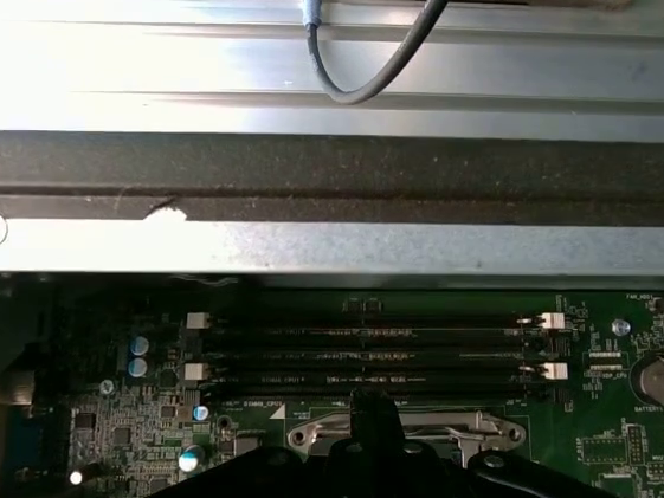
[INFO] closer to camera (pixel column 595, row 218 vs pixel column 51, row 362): pixel column 595, row 218
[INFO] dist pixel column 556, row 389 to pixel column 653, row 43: 0.20 m
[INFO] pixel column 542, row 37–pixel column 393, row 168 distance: 0.25 m
